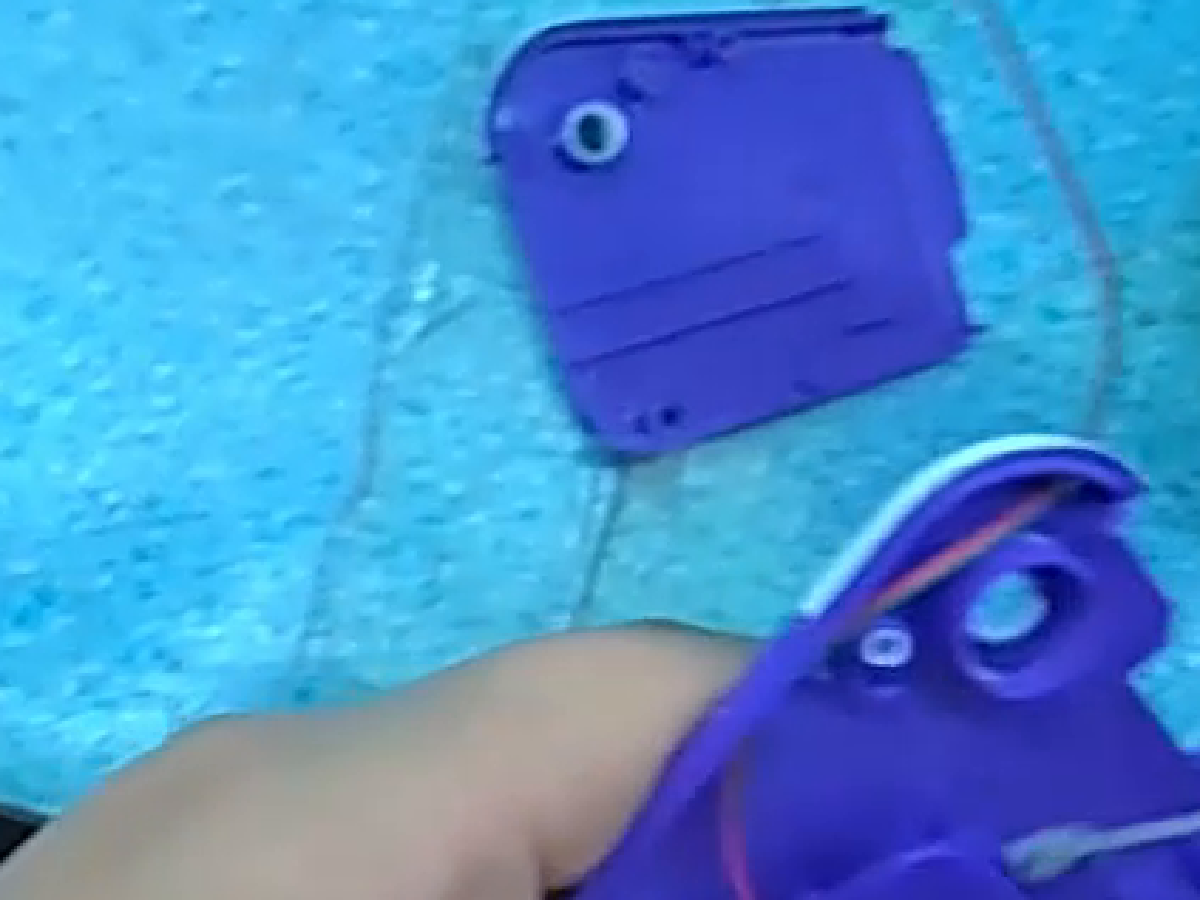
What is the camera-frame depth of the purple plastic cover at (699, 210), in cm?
23.9
